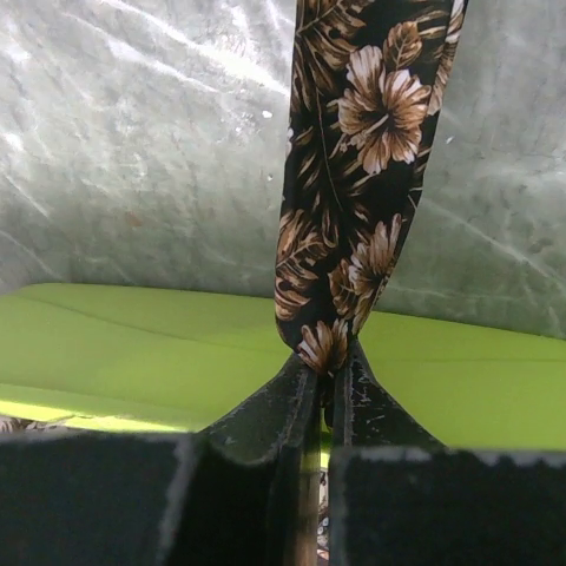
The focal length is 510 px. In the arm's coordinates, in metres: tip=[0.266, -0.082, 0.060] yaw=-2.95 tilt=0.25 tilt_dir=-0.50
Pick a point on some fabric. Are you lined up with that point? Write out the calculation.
Fabric: at (374, 47)
Spot straight below the gripper: (369, 239)
Error right in the picture: about 0.006 m
Error up in the picture: about 0.080 m
Picture right, in the arm's axes = (cos(yaw), sin(yaw)) = (cos(-2.95), sin(-2.95)) = (-0.982, -0.190)
Picture up, in the arm's axes = (-sin(yaw), cos(yaw)) = (0.190, -0.982)
Move = error right * picture right + error up * picture up = 0.006 * (-0.982, -0.190) + 0.080 * (0.190, -0.982) = (0.009, -0.080) m
Goal = tip + move = (0.266, -0.082) + (0.009, -0.080) = (0.275, -0.162) m
Distance to move = sqrt(0.009^2 + (-0.080)^2) = 0.081 m
Lined up (within 0.02 m)? 0.081 >= 0.02, so no
